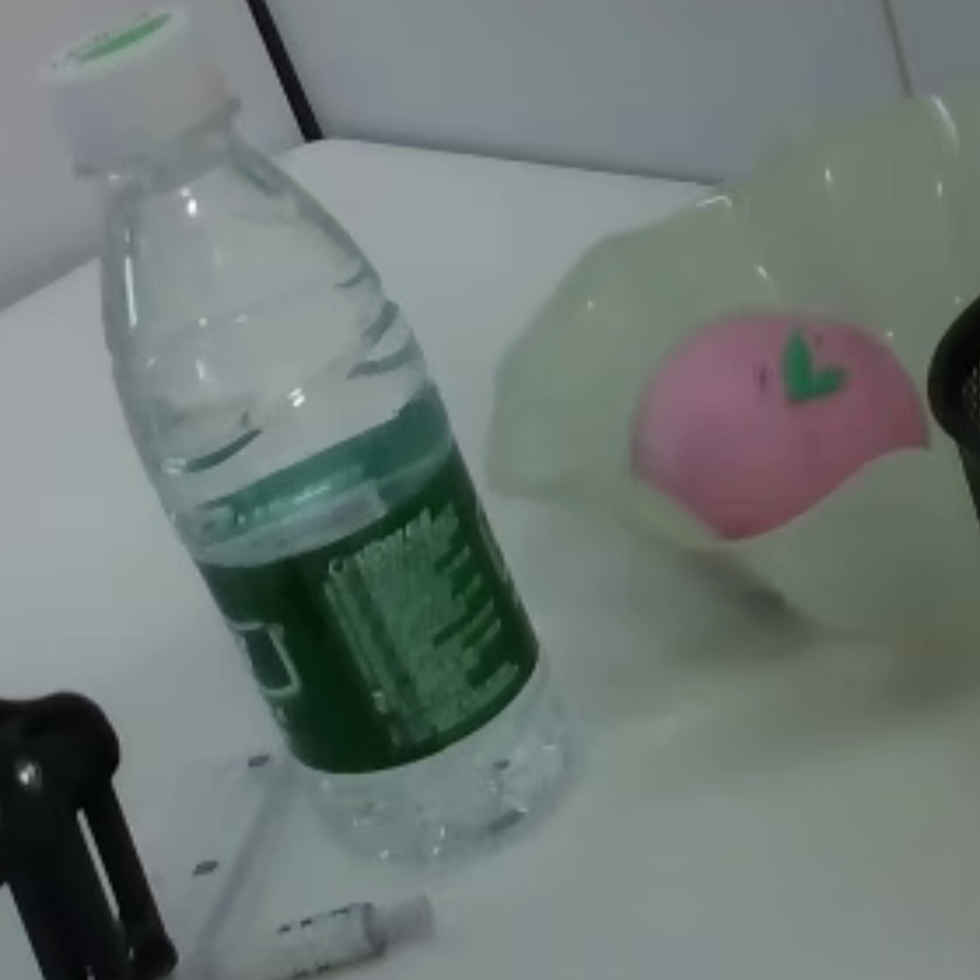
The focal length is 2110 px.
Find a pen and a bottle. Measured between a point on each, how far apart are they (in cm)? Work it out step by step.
Pen: at (299, 943), depth ≈ 43.6 cm
Bottle: at (327, 519), depth ≈ 40.9 cm
Offset across the image ≈ 8.6 cm
Depth offset = 43.6 - 40.9 = 2.7 cm
Distance = √(offset across the image² + depth offset²) = √(8.6² + 2.7²) = 9.0 cm
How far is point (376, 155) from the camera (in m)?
0.911
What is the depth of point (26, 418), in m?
0.789
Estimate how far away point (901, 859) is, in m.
0.408
